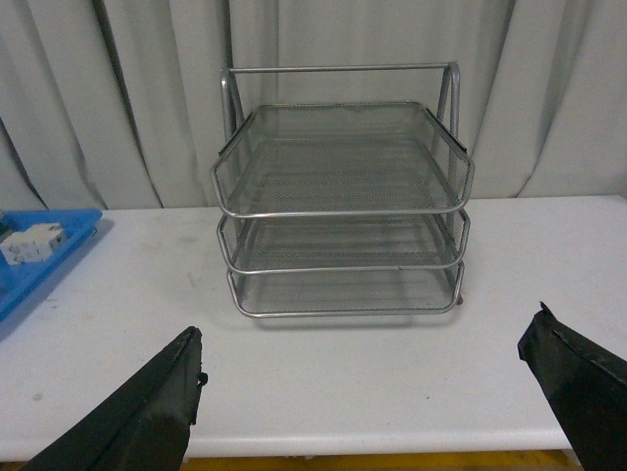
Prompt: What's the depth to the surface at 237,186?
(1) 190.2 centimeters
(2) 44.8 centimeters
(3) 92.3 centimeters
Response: 2

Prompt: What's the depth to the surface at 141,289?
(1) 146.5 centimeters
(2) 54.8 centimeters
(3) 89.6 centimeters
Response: 2

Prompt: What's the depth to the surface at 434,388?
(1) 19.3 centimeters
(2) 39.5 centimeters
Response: 2

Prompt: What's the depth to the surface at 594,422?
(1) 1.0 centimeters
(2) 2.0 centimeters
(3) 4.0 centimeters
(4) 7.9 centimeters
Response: 4

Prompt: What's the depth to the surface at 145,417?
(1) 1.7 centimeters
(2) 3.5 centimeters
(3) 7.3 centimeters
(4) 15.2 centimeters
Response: 3

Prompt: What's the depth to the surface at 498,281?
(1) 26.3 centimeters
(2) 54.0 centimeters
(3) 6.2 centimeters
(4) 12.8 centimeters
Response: 2

